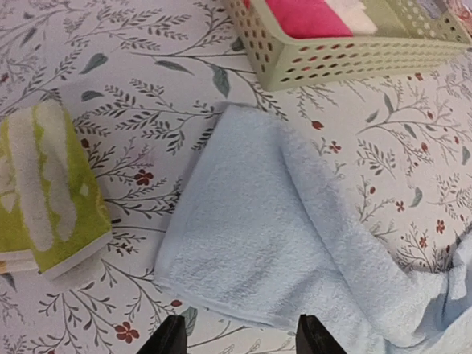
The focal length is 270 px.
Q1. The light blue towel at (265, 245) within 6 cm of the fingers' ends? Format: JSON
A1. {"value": false}

